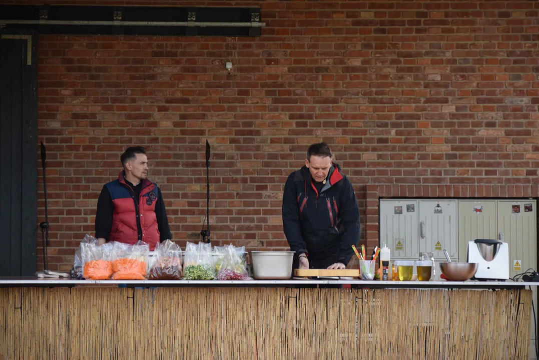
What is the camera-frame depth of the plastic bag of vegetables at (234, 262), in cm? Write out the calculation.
Edges: (230, 243), (230, 280)
Actual size across the line of sight ≈ 22.0 cm
Size in the image = 280 − 243 = 37 px
Focal length ≈ 1380 px
Depth = focal length × actual size ÷ size in the image = 1380 × 22.0 ÷ 37 = 820.5 cm
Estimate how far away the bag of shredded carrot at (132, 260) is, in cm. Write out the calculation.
Edges: (139, 240), (139, 279)
Actual size across the line of sight ≈ 22.9 cm
Size in the image = 279 − 240 = 39 px
Depth = focal length × actual size ÷ size in the image = 1380 × 22.9 ÷ 39 = 810.3 cm
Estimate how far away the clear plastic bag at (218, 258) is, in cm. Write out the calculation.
Edges: (215, 245), (215, 274)
Actual size across the line of sight ≈ 17.4 cm
Size in the image = 274 − 245 = 29 px
Depth = focal length × actual size ÷ size in the image = 1380 × 17.4 ÷ 29 = 828.0 cm
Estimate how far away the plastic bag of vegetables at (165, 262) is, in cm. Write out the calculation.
Edges: (167, 239), (167, 279)
Actual size across the line of sight ≈ 23.8 cm
Size in the image = 279 − 239 = 40 px
Depth = focal length × actual size ÷ size in the image = 1380 × 23.8 ÷ 40 = 821.1 cm
